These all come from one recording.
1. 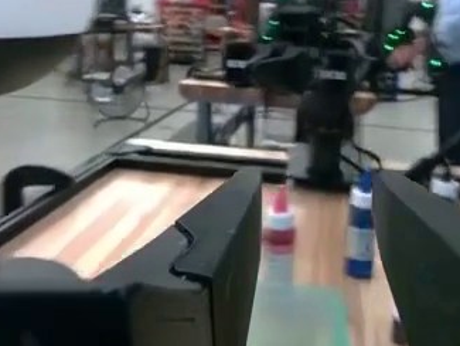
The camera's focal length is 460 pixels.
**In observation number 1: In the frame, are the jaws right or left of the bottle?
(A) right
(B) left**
B

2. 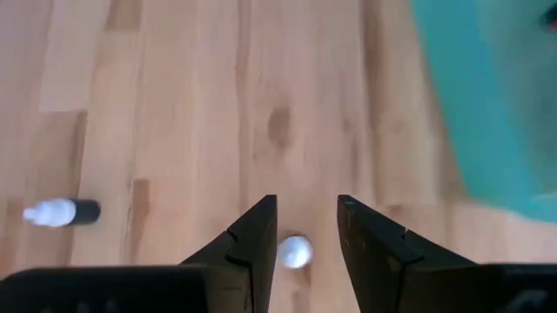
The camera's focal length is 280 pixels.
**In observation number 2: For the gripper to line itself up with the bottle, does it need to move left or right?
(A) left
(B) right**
A

